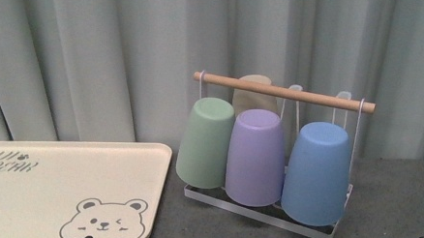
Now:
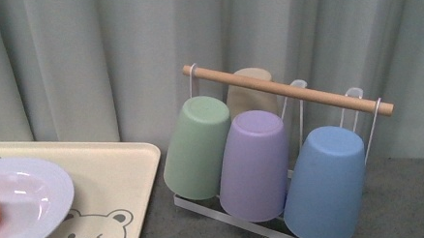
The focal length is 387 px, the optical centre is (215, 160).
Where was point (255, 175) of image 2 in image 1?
[255, 164]
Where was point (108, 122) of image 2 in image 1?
[125, 123]
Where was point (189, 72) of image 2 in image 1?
[199, 77]
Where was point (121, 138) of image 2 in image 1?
[136, 138]
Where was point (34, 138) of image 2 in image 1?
[58, 138]
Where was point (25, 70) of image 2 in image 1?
[53, 75]
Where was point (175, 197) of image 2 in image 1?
[186, 189]
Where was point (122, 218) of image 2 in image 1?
[138, 206]
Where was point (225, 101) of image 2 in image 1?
[230, 101]
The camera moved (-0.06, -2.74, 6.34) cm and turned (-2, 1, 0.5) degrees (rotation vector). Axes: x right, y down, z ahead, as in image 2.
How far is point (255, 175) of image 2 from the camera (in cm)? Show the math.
Same point in image 1: (255, 164)
Lens distortion: small
Without the rotation = (255, 164) rotated by (2, -1, -0.5) degrees = (248, 150)
Disparity in y = 150 - 175 = -25 px
Pixels from centre = 150 - 160 = -10 px
Depth = (focal length * move down - pixels from centre * move ahead) / disparity = (387 * (-2.74) - (-10) * 6.34) / (-25) = (-1060.38 - (-63.4)) / (-25) = -996.98 / (-25) = 39.9 cm
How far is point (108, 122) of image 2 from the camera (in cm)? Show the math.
Same point in image 1: (125, 123)
Lens distortion: small
Without the rotation = (125, 123) rotated by (2, -1, -0.5) degrees = (117, 110)
Disparity in y = 110 - 122 = -12 px
Pixels from centre = 110 - 160 = -50 px
Depth = (focal length * move down - pixels from centre * move ahead) / disparity = (387 * (-2.74) - (-50) * 6.34) / (-12) = (-1060.38 - (-317)) / (-12) = -743.38 / (-12) = 61.9 cm
